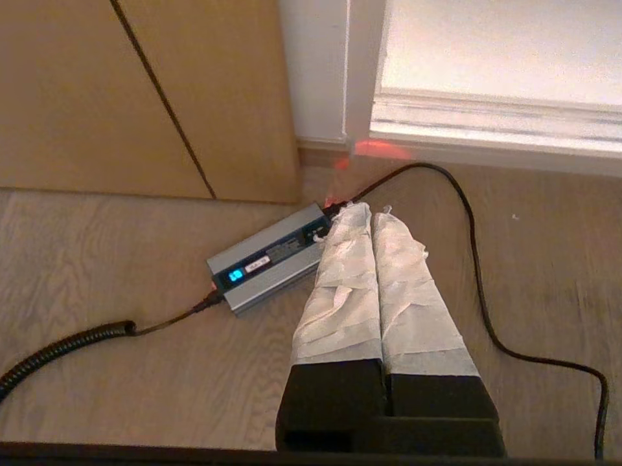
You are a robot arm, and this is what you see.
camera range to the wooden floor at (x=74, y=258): 0.785 metres
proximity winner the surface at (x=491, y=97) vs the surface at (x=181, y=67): the surface at (x=181, y=67)
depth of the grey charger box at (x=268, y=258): 0.711 metres
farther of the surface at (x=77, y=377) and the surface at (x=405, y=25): the surface at (x=405, y=25)
